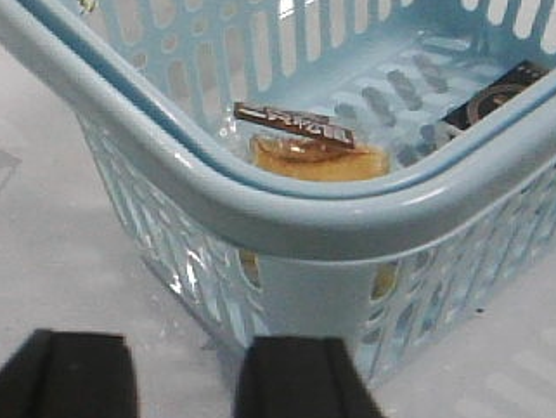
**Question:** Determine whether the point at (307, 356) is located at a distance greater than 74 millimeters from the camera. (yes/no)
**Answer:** yes

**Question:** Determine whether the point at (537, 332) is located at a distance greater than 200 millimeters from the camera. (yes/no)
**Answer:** yes

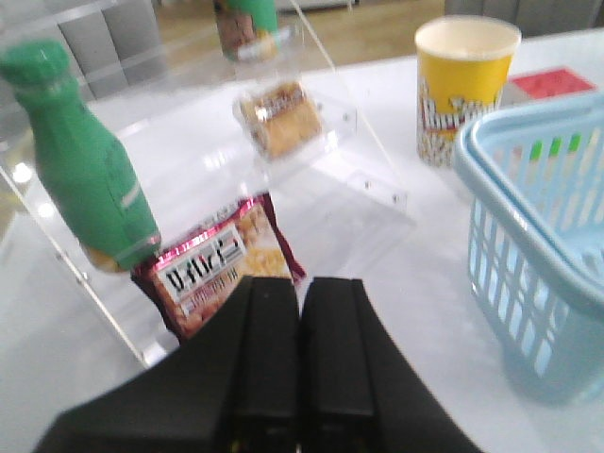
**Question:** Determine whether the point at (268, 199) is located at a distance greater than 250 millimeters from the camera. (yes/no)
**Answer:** yes

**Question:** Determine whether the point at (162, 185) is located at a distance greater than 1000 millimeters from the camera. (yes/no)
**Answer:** no

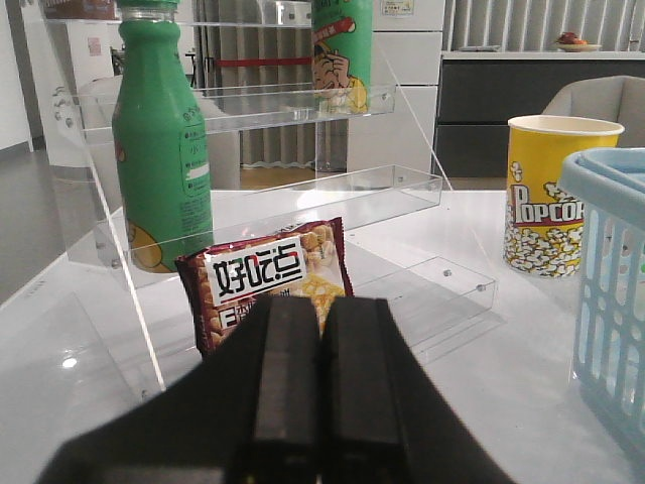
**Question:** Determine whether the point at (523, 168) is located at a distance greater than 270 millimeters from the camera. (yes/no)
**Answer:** yes

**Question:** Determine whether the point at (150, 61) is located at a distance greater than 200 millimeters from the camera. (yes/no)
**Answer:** yes

